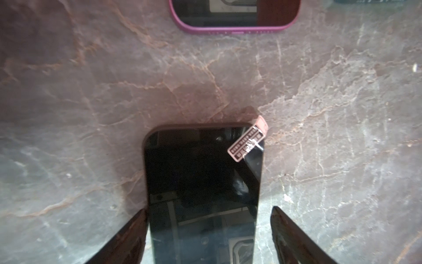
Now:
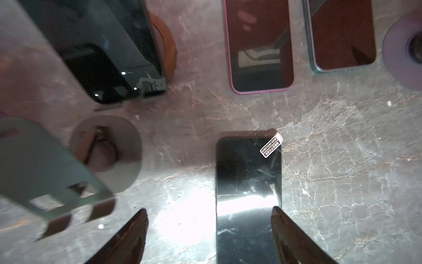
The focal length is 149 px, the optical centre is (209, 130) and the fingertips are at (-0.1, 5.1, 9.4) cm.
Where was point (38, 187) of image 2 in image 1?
out of view
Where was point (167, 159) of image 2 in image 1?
[38, 174]
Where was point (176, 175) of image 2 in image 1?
[67, 201]
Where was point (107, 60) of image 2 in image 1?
out of view
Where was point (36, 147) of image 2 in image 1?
out of view
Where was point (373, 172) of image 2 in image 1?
[370, 164]
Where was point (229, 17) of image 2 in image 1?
out of view
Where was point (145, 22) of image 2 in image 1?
out of view
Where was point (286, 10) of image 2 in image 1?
out of view
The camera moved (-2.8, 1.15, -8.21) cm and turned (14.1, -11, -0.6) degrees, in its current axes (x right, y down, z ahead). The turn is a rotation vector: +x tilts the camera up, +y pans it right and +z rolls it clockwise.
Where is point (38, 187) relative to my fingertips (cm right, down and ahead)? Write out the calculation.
Match in image 1: out of view, so can't triangulate
Depth ≈ 9.2 cm
Right of the camera ≈ -10.6 cm
Down from the camera ≈ 3.3 cm
Offset = (right, down, depth) − fingertips = (-10.6, 3.3, 9.2) − (-0.1, 5.1, 9.4) = (-10.5, -1.8, -0.2) cm
Is that point where the fingertips would close? no
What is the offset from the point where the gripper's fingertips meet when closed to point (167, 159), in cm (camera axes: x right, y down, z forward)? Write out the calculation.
Match in image 1: (38, 174)
Lens distortion: small
Without the rotation = (38, 174) rotated by (-14.1, 11, 0.6) degrees = (80, 204)
Shift in x = 80 − 167 = -87 px
Pixels from centre = 80 − 209 = -129 px
Depth = (focal length × move right − pixels from centre × move ahead) / shift = (149 × (-2.8) − (-129) × (-8.21)) / (-87) = (-417.2 − 1059.09) / (-87) = -1476.29 / (-87) = 17.0 cm
Right of the camera ≈ -4.8 cm
Down from the camera ≈ 3.0 cm
Offset = (right, down, depth) − fingertips = (-4.8, 3.0, 17.0) − (-0.1, 5.1, 9.4) = (-4.7, -2.1, 7.6) cm
Is that point where the fingertips would close? no
